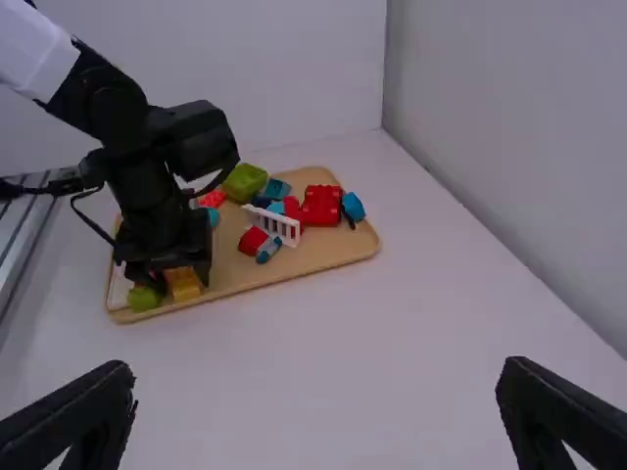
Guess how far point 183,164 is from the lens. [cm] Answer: I'd say 37.5 centimeters.
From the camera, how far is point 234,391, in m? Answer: The depth is 0.399 meters.
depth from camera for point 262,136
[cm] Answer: I'd say 80.9 centimeters.
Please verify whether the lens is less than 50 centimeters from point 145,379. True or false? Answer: True
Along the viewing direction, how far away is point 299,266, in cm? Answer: Estimated at 53.6 centimeters.
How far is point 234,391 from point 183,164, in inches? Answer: Approximately 9.3 inches.
